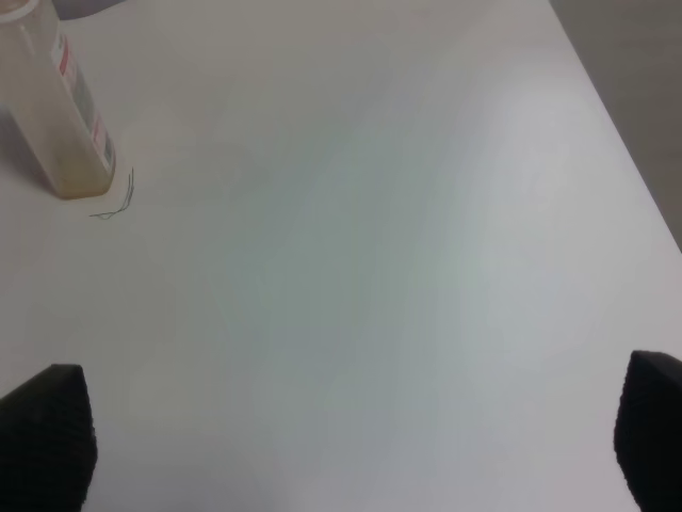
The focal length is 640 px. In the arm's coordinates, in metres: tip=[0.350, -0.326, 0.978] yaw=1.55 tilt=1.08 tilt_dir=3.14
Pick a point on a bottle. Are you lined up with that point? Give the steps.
Bottle: at (46, 95)
Going straight down, the gripper lands: below the picture
Gap right in the picture: about -0.188 m
Gap up in the picture: about 0.283 m
Picture right, in the arm's axes = (cos(yaw), sin(yaw)) = (cos(1.55), sin(1.55)) = (0.021, 1.000)
Picture up, in the arm's axes = (-sin(yaw), cos(yaw)) = (-1.000, 0.021)
Move = gap right * picture right + gap up * picture up = -0.188 * (0.021, 1.000) + 0.283 * (-1.000, 0.021) = (-0.287, -0.182) m
Goal = tip + move = (0.350, -0.326) + (-0.287, -0.182) = (0.063, -0.508) m
Distance to move = sqrt((-0.287)^2 + (-0.182)^2) = 0.340 m
Lined up (within 0.02 m)? 0.340 >= 0.02, so no
